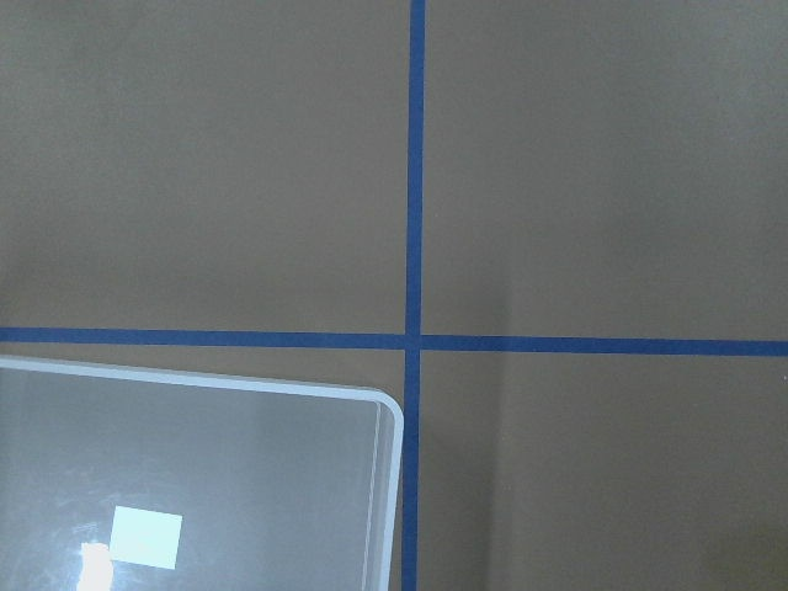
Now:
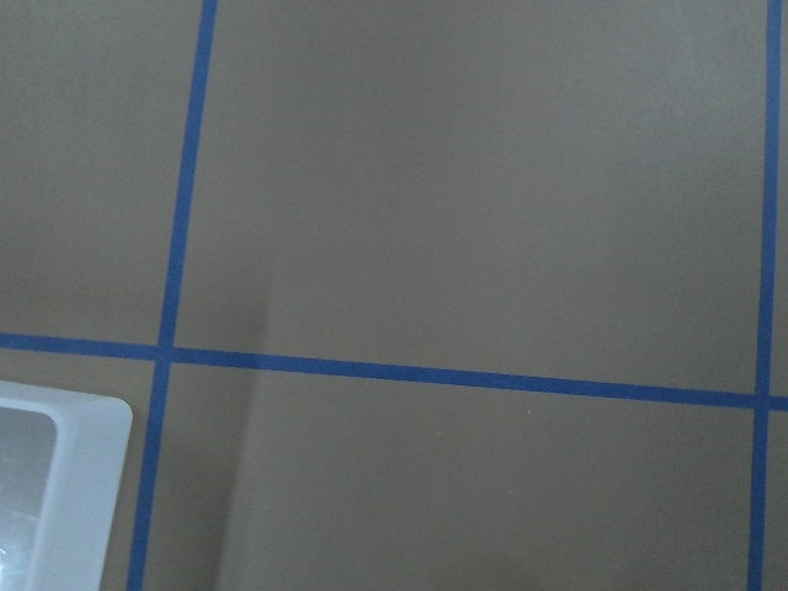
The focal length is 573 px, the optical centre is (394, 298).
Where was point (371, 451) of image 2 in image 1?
[625, 425]
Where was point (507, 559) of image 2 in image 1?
[772, 524]
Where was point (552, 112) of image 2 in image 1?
[774, 70]
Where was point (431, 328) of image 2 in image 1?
[674, 298]
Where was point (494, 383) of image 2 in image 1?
[742, 349]
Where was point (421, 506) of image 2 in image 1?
[681, 477]
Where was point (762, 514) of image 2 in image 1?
out of view
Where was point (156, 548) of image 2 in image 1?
[424, 532]
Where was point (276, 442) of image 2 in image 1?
[530, 422]
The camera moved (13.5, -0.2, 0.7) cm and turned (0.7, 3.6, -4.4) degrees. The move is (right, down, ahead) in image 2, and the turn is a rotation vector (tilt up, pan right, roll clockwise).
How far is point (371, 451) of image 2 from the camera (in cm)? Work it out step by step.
Same point in image 1: (625, 425)
Lens distortion: small
Corrected for the turn = (625, 425) rotated by (-0.7, -3.6, 4.4) degrees = (574, 445)
Disparity in x = 574 - 371 = 203 px
Pixels from centre = 574 - 394 = 180 px
Depth = (focal length × move right - pixels from centre × move ahead) / disparity = (573 × 13.5 - 180 × 0.7) / 203 = (7735.5 - 126) / 203 = 7609.5 / 203 = 37.5 cm
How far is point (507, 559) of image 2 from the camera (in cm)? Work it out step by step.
Same point in image 1: (772, 524)
Lens distortion: small
Corrected for the turn = (772, 524) rotated by (-0.7, -3.6, 4.4) degrees = (706, 550)
Disparity in x = 706 - 507 = 199 px
Pixels from centre = 706 - 394 = 312 px
Depth = (focal length × move right - pixels from centre × move ahead) / disparity = (573 × 13.5 - 312 × 0.7) / 199 = (7735.5 - 218.4) / 199 = 7517.1 / 199 = 37.8 cm
